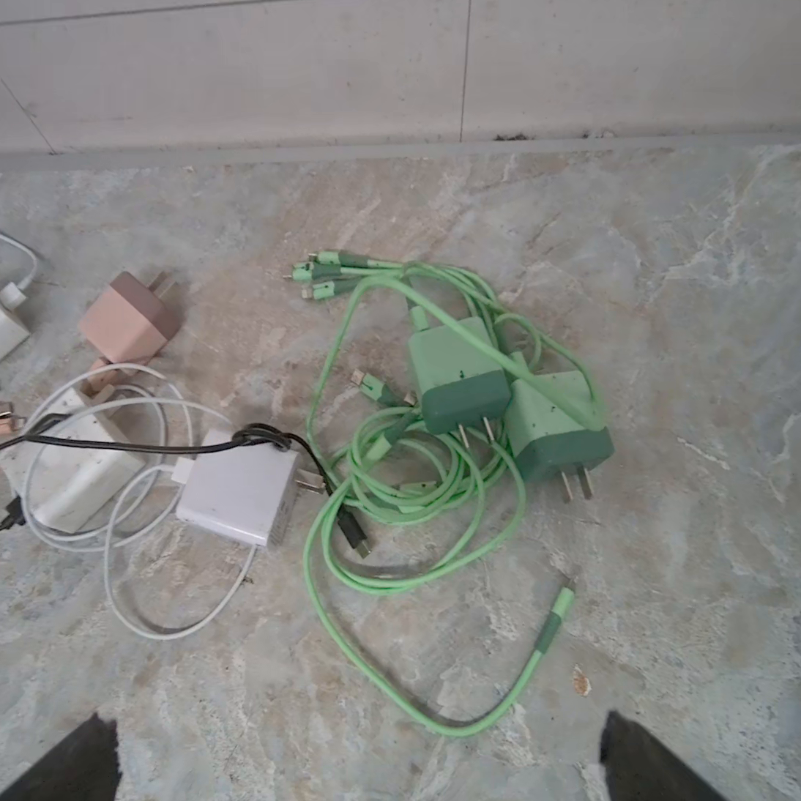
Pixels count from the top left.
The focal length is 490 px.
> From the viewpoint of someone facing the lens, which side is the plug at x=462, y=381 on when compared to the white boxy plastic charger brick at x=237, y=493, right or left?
Left
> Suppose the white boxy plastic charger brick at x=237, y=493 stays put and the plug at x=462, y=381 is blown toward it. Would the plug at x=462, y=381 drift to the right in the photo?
No
